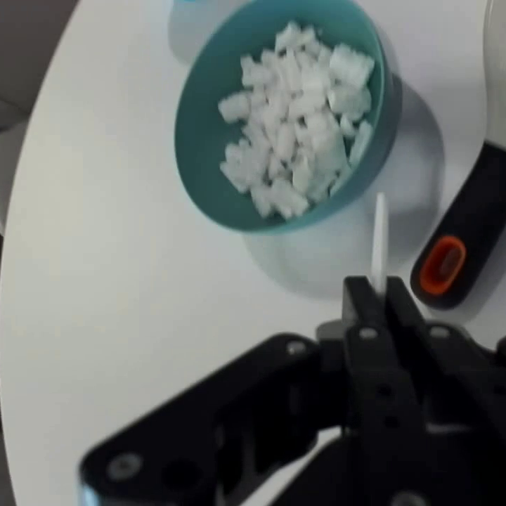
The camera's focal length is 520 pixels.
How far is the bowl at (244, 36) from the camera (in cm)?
39.6
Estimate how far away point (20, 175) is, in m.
0.63
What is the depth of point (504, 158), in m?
0.30
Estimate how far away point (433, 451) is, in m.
0.08
